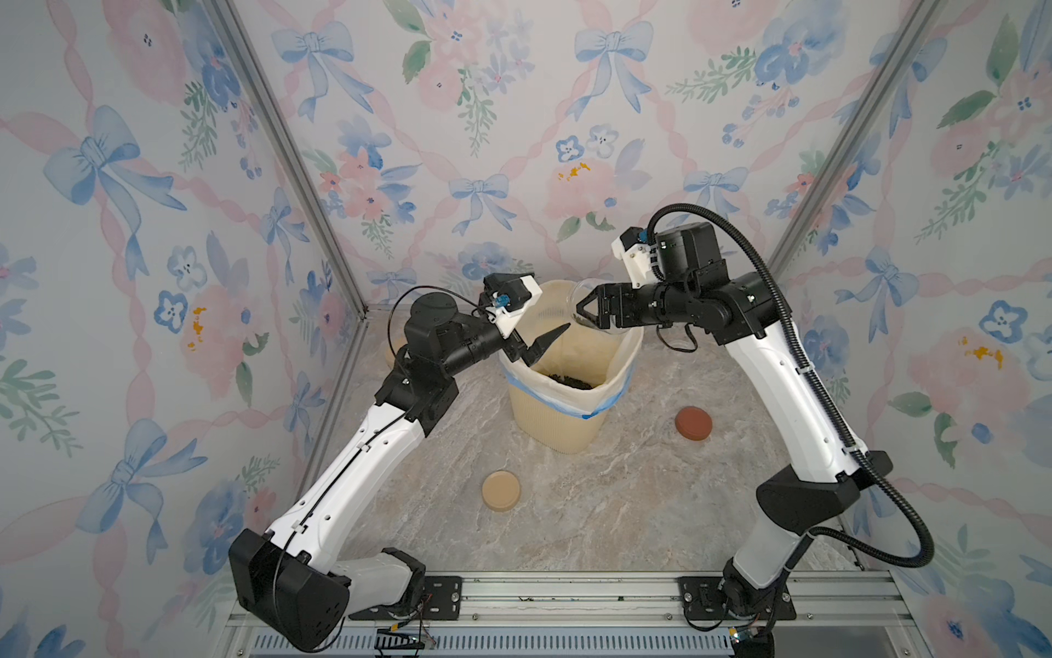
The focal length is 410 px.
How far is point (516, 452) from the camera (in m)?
0.95
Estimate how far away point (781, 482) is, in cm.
52.2
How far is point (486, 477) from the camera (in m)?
0.89
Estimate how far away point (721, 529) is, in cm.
84.0
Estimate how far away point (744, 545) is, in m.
0.63
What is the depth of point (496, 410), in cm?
101.5
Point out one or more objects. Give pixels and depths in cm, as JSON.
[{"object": "red jar lid", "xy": [695, 424], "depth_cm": 97.6}, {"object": "tan jar lid", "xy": [502, 491], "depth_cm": 86.7}, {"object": "cream ribbed trash bin", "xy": [562, 435], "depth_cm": 96.8}, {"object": "aluminium mounting rail", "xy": [678, 612], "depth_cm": 76.0}]
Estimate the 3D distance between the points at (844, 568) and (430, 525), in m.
0.82
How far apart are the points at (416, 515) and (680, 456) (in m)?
0.60
